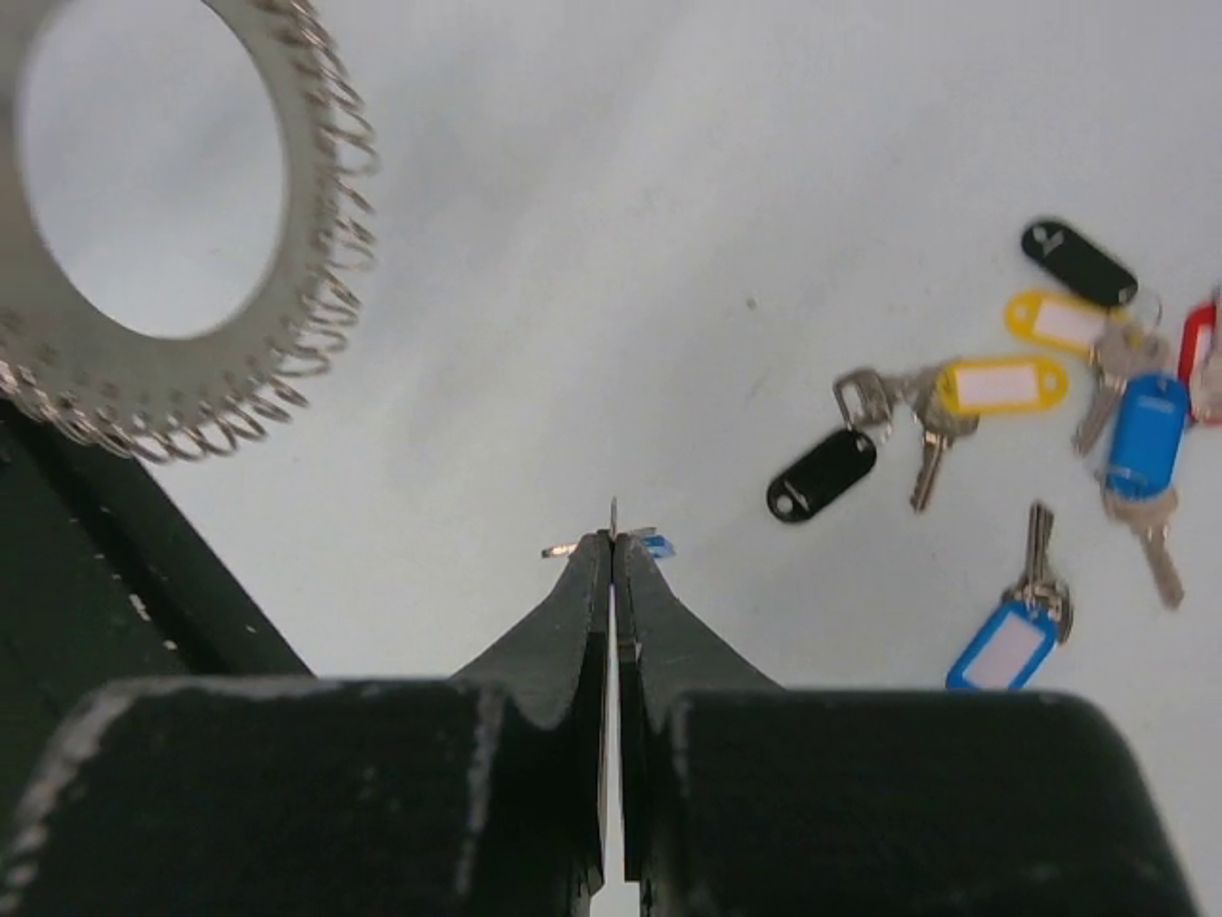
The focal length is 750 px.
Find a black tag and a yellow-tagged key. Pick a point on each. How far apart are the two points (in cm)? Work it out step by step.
Black tag: at (842, 459), depth ≈ 29.6 cm
Yellow-tagged key: at (1024, 383), depth ≈ 29.0 cm
Offset across the image ≈ 7.6 cm
Depth offset = 29.6 − 29.0 = 0.6 cm
Distance = √(offset across the image² + depth offset²) = √(7.6² + 0.6²) = 7.6 cm
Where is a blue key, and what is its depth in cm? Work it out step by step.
Location: (1152, 415)
Edges: (1130, 499), (1163, 374)
Span in the image = √((1163 − 1130)² + (499 − 374)²) = 129 px
Physical span ≈ 4.9 cm
Depth = focal length × physical span / span in the image = 750 × 4.9 / 129 = 28.5 cm
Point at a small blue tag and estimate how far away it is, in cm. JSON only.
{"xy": [1016, 639], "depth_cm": 27.4}
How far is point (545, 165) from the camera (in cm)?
34.3
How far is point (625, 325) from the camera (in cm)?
32.5
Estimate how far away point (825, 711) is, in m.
0.033
